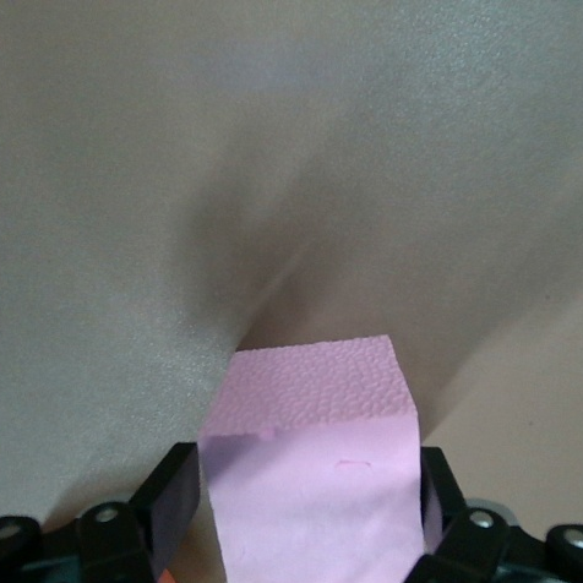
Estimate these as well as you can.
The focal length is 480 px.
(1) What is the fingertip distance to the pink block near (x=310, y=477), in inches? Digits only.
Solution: 1.4
